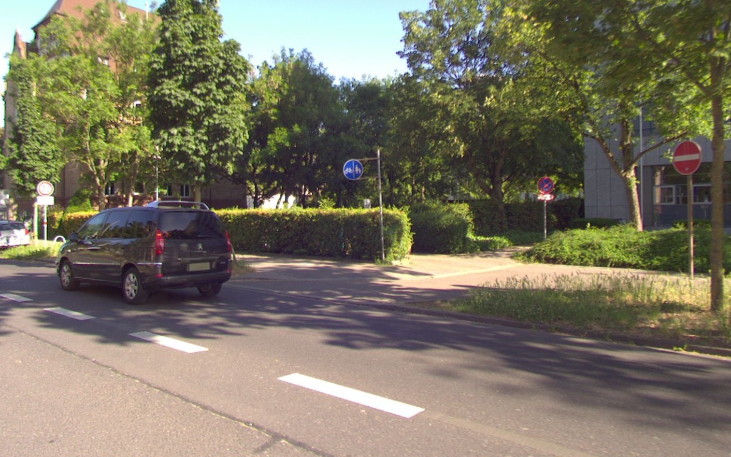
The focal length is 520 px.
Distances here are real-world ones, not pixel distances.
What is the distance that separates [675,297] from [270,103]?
29589 millimetres

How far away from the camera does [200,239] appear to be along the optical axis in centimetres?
822

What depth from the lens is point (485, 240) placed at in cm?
2386

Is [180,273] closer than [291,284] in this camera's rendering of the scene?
Yes

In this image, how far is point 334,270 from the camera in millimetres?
14659

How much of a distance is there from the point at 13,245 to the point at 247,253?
20672 mm

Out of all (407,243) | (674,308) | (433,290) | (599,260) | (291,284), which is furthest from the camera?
(599,260)

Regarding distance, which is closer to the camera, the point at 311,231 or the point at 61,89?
the point at 311,231

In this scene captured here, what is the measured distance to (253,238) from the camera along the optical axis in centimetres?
921

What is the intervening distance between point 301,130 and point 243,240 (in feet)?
87.3

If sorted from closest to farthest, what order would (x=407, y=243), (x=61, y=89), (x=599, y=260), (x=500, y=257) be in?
(x=407, y=243) < (x=599, y=260) < (x=500, y=257) < (x=61, y=89)

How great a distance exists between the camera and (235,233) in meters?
8.72

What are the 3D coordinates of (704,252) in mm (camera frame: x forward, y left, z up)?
(15942, -9878, -648)

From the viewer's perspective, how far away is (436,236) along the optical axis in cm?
2041

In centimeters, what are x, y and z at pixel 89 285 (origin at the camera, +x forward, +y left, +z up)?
(985, 542, -109)

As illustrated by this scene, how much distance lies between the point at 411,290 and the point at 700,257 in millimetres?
9910

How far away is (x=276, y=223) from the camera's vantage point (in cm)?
1807

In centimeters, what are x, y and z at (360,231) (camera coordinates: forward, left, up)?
(1584, 17, -8)

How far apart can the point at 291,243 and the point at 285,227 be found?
0.58 m

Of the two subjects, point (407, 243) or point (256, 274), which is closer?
point (256, 274)

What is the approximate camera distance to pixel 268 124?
36.8 metres

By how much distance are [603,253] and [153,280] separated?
47.4 feet

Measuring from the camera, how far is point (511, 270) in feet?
54.9
